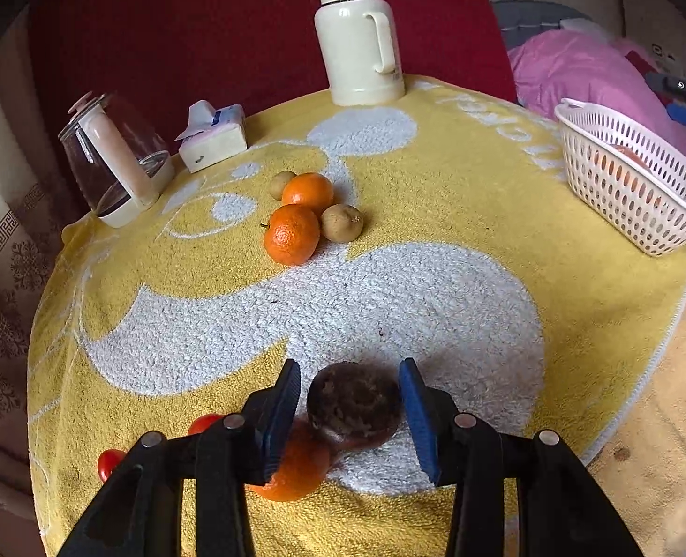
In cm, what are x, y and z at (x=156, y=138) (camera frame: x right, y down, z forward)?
(-29.1, -22.3, 34.5)

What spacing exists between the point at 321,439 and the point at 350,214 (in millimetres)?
136

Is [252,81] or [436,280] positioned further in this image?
[252,81]

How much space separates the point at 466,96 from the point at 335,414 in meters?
0.478

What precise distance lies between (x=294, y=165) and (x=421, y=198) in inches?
5.58

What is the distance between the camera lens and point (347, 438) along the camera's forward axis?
0.312 feet

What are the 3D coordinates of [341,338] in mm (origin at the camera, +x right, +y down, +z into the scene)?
(-1, 32, 153)

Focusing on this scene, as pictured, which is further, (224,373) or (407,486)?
(224,373)

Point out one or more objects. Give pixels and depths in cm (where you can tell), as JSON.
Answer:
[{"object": "tissue pack", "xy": [214, 134], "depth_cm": 32.6}, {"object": "glass kettle", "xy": [113, 157]}, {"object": "orange", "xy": [291, 471], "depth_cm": 8.7}, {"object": "basket", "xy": [634, 176]}, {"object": "dark brown wrinkled fruit", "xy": [355, 412], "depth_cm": 9.7}, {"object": "cream thermos", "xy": [359, 45], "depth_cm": 31.4}]

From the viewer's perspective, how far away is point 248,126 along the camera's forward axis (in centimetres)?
42.0

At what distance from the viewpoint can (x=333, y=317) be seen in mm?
163

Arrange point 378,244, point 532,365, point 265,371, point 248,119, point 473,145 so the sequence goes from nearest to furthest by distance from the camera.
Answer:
point 532,365 → point 265,371 → point 378,244 → point 473,145 → point 248,119

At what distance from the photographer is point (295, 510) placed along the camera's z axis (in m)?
0.095

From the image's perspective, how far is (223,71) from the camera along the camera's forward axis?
637 millimetres

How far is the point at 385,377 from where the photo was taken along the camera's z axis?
110mm

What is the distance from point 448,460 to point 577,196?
0.250 m

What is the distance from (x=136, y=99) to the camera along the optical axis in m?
0.586

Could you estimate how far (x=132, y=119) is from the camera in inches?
11.43
